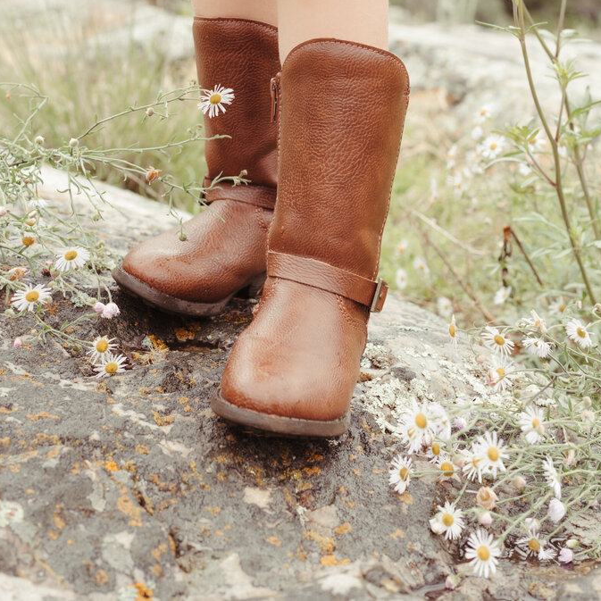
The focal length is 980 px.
### Quick question, how long is the brown leather boot at <320, 241>?
A) 0.22 m B) 0.13 m
A

### Give me the width of the boot shaft at <338, 152>, please.
A) 0.07 m B) 0.11 m
A

### How much does the boot shaft at <338, 152> measure along its longest side?
A) 0.13 m B) 0.21 m
A

### Give the depth of the boot sole at <179, 303> relative to the camera.
A) 0.61 m B) 1.18 m
A

### Range to the brown leather boot at <320, 241>?
A) 0.15 m B) 1.05 m C) 0.29 m D) 0.55 m
D

